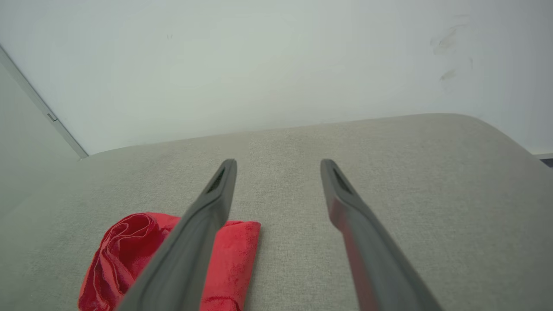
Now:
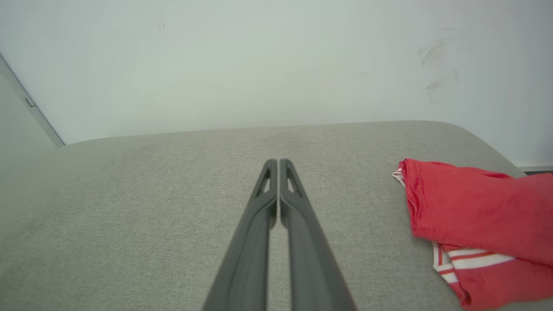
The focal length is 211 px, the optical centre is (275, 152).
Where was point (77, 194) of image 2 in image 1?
[103, 205]
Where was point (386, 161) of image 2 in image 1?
[399, 160]
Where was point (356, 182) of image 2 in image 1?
[369, 184]
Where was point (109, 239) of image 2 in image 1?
hidden
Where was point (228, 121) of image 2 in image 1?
[239, 123]
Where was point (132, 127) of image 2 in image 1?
[149, 134]
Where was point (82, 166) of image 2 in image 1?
[105, 177]
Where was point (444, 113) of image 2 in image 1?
[460, 103]
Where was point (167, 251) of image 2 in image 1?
hidden
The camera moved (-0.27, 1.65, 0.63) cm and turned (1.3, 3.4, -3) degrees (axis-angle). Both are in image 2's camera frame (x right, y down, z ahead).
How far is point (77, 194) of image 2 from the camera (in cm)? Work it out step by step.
Same point in image 1: (103, 205)
Lens distortion: too large to triangulate
Depth by eye ~ 35.7 cm
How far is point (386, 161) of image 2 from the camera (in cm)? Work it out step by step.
Same point in image 1: (399, 160)
Lens distortion: small
With the camera's turn undone = (399, 160) rotated by (-1.3, -3.4, 3) degrees = (382, 170)
Disparity in y = 170 - 161 = 9 px, too small to triangulate
Depth by eye ~ 34.0 cm
